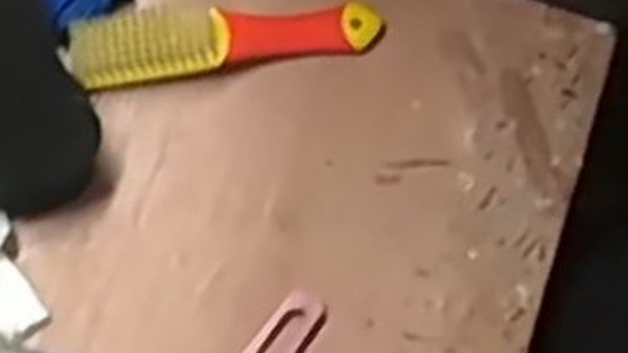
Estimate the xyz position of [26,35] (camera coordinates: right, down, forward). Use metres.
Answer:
(-0.143, -0.070, 0.621)

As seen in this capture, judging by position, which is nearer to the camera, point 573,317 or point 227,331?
point 227,331

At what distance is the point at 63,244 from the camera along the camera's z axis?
62.6 centimetres

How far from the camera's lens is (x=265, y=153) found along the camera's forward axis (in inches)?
25.28

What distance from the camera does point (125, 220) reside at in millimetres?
631

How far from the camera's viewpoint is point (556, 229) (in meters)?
0.645

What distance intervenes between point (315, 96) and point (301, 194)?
5.3cm

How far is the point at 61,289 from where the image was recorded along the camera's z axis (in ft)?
2.023

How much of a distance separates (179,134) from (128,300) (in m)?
0.090

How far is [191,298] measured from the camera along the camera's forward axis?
0.617 meters

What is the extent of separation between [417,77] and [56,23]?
0.189m

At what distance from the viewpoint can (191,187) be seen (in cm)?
63.7

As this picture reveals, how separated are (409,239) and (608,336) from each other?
0.413ft

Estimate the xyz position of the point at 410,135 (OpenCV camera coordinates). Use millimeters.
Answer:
(49, -21, 651)

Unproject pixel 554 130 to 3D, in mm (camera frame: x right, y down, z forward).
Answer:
(122, -23, 657)

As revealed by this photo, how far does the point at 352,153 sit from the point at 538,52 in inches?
4.42

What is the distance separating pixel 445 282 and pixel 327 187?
7.4 centimetres

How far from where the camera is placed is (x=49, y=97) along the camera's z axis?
620 mm

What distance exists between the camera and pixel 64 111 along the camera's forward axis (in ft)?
2.037
